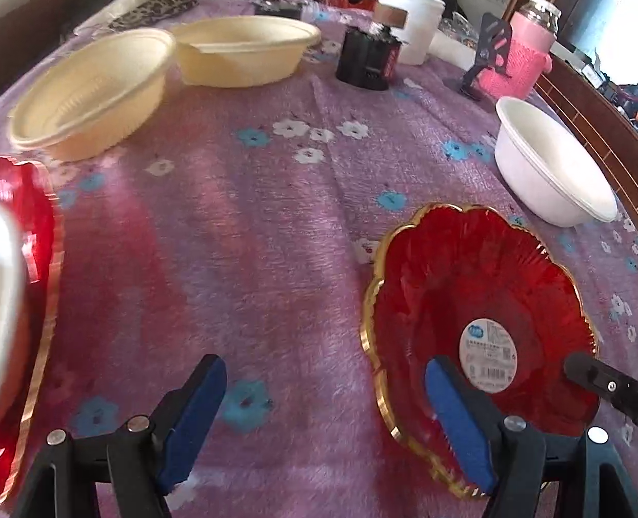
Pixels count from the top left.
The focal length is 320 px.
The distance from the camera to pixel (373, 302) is 5 inches.
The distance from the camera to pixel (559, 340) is 6 inches.
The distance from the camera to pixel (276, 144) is 8 inches.
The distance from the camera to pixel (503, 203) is 9 inches.
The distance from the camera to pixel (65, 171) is 7 inches.
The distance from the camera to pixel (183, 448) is 3 inches.
